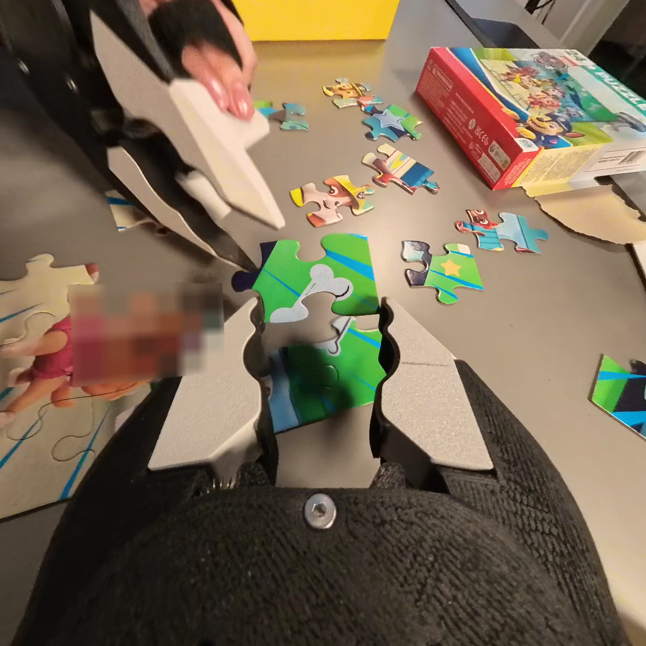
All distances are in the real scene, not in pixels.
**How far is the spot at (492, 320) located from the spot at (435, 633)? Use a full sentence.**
The distance of the spot at (492, 320) from the spot at (435, 633) is about 195 millimeters.

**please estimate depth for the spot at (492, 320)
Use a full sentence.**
From the viewpoint of this photo, the spot at (492, 320) is 195 millimeters away.

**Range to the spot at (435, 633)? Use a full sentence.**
Relative to the camera, the spot at (435, 633) sits at a depth of 38 millimeters.

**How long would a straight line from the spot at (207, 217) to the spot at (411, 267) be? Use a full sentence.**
Measured in 3D, the distance from the spot at (207, 217) to the spot at (411, 267) is 146 millimeters.

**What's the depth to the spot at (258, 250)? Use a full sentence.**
The scene depth at the spot at (258, 250) is 197 millimeters.

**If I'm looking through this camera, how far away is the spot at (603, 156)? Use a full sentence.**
From where the picture was taken, the spot at (603, 156) is about 262 millimeters away.

